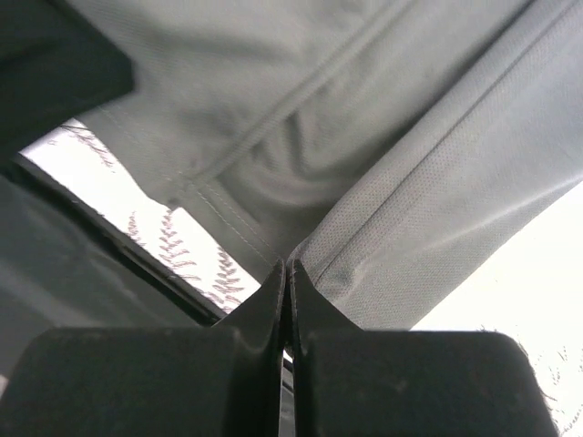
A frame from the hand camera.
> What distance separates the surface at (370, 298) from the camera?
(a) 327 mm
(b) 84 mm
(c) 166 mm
(c) 166 mm
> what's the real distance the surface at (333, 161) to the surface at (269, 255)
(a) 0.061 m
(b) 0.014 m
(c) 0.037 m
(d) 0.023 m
(a) 0.061 m
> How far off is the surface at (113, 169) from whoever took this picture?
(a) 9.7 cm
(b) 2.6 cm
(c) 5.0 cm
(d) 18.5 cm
(d) 18.5 cm
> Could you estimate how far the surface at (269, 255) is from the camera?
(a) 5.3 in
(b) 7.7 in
(b) 7.7 in
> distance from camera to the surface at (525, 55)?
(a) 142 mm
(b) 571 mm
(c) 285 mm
(a) 142 mm
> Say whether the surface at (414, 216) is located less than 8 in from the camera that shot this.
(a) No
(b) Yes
(b) Yes
